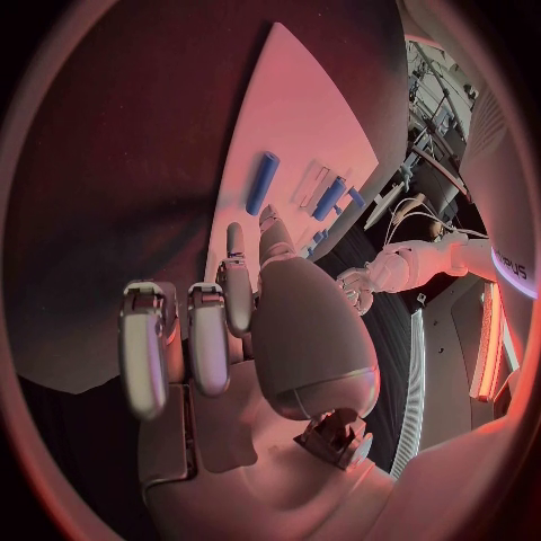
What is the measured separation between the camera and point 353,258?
1.713 metres

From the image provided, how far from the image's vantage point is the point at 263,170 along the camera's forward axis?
115mm

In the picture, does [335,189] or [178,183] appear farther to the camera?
[335,189]

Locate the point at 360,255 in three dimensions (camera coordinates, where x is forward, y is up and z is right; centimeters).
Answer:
(184.7, 16.4, 128.8)

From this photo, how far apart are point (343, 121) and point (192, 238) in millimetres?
200

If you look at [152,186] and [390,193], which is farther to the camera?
[390,193]

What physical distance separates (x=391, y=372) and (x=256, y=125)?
2.182 metres

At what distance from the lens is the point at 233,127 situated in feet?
0.283

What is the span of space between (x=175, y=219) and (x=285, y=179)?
0.118 m

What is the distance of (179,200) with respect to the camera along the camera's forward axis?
10.0cm

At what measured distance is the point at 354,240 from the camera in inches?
75.49

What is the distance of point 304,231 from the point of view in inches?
12.20

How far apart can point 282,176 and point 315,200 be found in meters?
0.075

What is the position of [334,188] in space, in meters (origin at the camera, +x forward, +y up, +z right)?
(0.188, 0.091, 0.095)

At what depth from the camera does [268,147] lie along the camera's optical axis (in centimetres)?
11.3

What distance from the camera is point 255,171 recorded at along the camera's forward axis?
0.125 m

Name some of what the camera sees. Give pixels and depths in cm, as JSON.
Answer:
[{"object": "blue bar", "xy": [263, 184], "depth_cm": 12.2}, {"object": "white task board", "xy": [298, 113], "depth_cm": 10.1}, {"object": "blue block", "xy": [329, 200], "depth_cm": 20.1}]

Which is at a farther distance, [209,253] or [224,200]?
[209,253]
